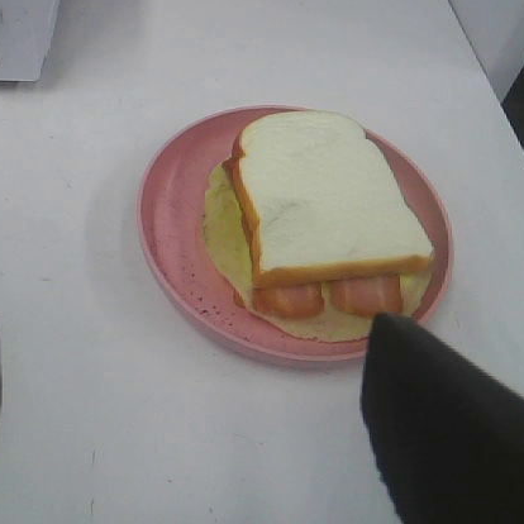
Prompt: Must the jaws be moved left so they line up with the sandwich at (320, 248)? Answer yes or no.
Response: No.

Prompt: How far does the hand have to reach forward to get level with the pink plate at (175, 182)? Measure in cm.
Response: 32.7

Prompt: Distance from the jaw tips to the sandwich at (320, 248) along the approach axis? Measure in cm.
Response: 23.7

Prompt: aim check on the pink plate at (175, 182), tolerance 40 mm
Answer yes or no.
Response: No.

